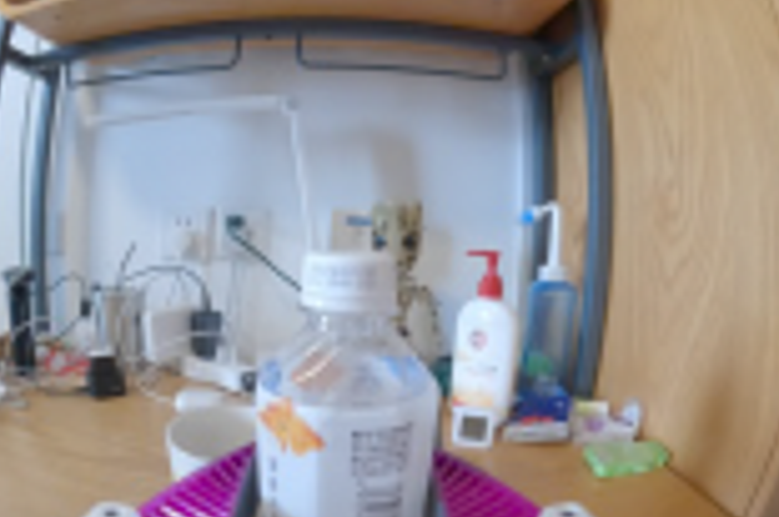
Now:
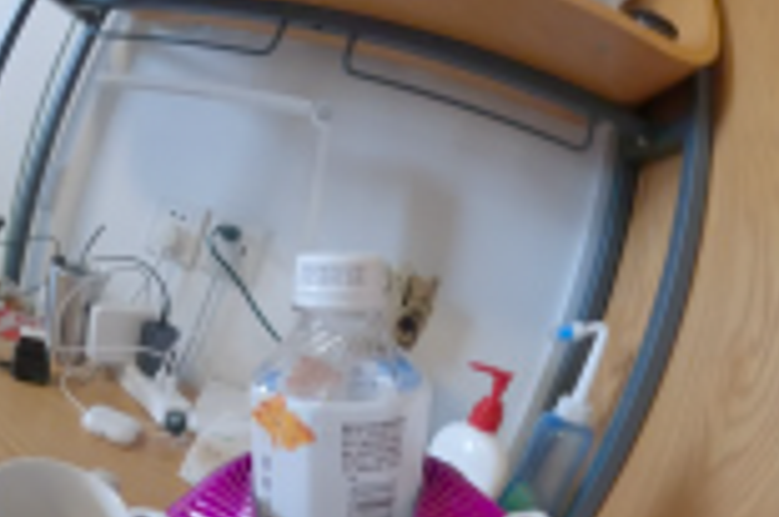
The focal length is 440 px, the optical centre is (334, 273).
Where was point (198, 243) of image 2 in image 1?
[210, 238]
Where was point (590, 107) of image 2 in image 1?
[499, 44]
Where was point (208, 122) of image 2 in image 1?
[188, 136]
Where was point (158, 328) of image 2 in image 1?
[205, 315]
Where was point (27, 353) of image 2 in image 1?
[101, 372]
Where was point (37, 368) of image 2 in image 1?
[114, 382]
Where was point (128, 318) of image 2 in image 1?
[176, 315]
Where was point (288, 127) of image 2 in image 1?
[259, 122]
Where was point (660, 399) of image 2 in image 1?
[616, 245]
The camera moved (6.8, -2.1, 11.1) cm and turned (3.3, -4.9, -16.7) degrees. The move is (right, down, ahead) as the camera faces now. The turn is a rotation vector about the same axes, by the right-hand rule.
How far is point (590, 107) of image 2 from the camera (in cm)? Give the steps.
Same point in image 1: (499, 44)
Lens distortion: too large to triangulate
Depth ≈ 41.0 cm
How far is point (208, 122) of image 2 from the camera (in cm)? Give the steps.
Same point in image 1: (188, 136)
Lens distortion: too large to triangulate
Depth ≈ 58.6 cm
